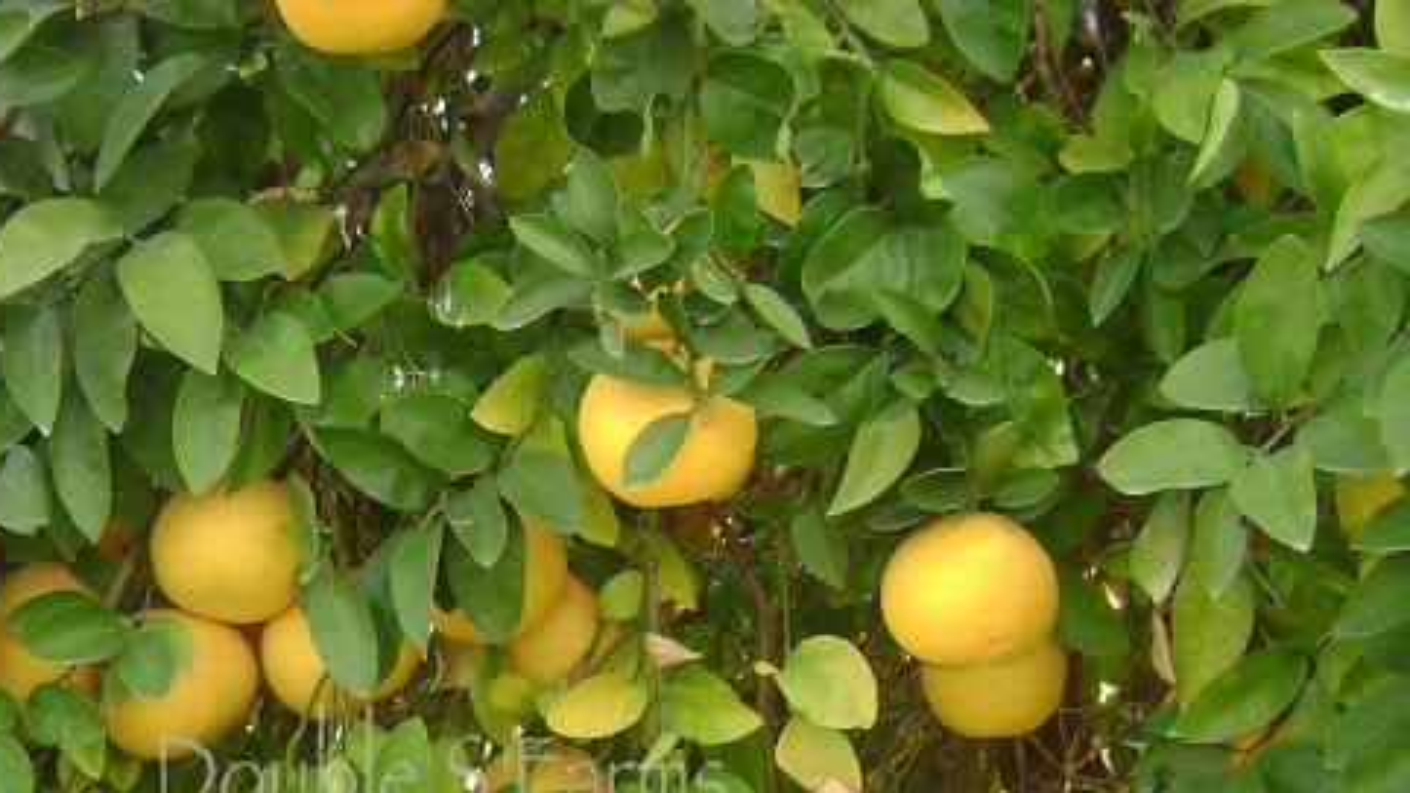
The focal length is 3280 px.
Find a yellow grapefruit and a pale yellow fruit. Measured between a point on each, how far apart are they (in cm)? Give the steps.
Yellow grapefruit: pixel (691, 460), depth ≈ 198.3 cm
Pale yellow fruit: pixel (969, 589), depth ≈ 200.7 cm
Difference across the image ≈ 18.8 cm
Depth difference = 200.7 - 198.3 = 2.4 cm
Distance = √(difference across the image² + depth difference²) = √(18.8² + 2.4²) = 19.0 cm
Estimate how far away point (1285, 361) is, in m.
1.828
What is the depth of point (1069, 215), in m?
2.005
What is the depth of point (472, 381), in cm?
209.0
